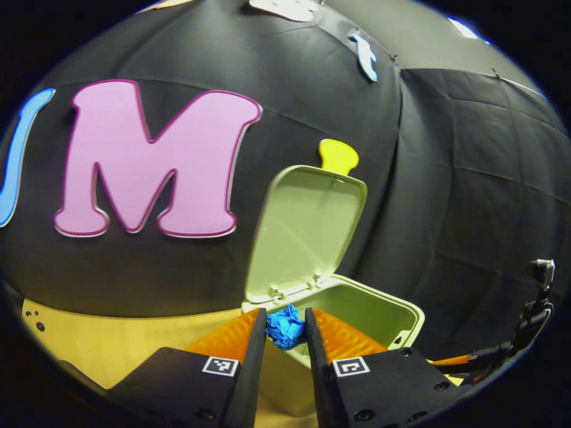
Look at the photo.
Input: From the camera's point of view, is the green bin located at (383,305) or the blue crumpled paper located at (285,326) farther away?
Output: the green bin
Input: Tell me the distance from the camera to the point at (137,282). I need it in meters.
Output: 0.307 m
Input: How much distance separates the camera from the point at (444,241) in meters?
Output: 0.606 m
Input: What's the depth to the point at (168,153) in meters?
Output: 0.279 m
